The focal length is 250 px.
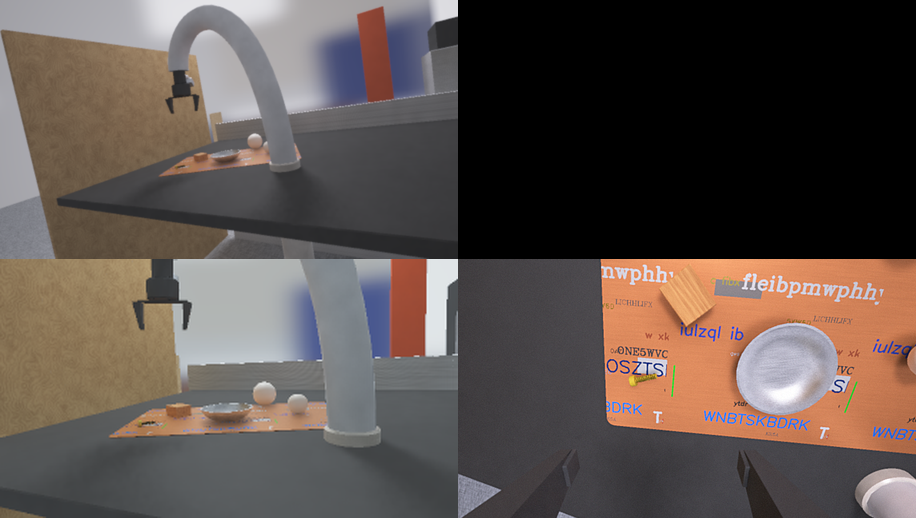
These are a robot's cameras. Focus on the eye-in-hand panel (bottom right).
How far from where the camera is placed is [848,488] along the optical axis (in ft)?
1.412

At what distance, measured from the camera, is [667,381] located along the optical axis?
1.159 ft

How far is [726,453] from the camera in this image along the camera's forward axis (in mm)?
406

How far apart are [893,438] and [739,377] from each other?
26.2 centimetres

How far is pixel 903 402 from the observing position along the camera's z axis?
362mm

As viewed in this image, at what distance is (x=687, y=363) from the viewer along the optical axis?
0.342m

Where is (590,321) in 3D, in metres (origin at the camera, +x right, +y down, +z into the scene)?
(-0.128, -0.089, 0.322)

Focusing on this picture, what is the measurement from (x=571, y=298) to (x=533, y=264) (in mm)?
58

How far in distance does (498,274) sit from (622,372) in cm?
19.6

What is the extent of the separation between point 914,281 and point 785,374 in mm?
174

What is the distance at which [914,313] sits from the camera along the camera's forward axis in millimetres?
312

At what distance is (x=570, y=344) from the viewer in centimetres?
33.5

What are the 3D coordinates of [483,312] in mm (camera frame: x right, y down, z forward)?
(-272, -102, 318)

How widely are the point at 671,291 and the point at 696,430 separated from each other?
208mm

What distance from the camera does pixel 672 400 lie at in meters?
0.366

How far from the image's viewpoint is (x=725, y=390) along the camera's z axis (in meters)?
0.358

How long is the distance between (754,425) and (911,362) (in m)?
0.203

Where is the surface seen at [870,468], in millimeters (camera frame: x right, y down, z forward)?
(291, 127, 412)
